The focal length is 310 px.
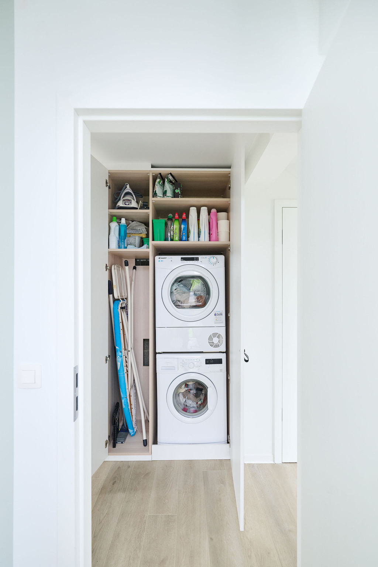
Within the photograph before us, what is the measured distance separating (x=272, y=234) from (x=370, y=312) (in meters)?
1.98

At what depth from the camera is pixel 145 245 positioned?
262cm

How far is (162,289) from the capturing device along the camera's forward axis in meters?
2.55

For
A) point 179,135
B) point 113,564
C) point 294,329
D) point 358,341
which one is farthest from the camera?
point 294,329

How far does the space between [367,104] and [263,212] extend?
1911 millimetres

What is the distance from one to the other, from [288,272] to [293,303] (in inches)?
10.1

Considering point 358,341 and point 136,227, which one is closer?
point 358,341

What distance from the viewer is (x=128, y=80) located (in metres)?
1.00

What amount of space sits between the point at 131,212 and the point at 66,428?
75.2 inches

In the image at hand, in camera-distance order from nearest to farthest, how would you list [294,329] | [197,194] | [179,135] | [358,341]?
1. [358,341]
2. [179,135]
3. [294,329]
4. [197,194]

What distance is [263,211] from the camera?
2.54 m

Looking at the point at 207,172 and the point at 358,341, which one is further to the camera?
the point at 207,172

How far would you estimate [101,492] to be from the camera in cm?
213

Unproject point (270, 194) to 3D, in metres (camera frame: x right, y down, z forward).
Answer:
(0.67, -0.74, 2.52)

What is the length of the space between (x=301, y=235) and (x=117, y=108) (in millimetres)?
756

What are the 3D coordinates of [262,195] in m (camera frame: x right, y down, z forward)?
(0.61, -0.73, 2.53)

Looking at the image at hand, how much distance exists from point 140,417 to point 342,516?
2325mm

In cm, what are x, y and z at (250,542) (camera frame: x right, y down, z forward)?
(35, 145, 171)

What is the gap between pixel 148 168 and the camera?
8.50 ft

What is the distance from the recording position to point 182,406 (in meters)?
2.65

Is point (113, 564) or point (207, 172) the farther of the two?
point (207, 172)

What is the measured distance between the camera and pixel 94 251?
2.14 metres

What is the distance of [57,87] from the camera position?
1011mm
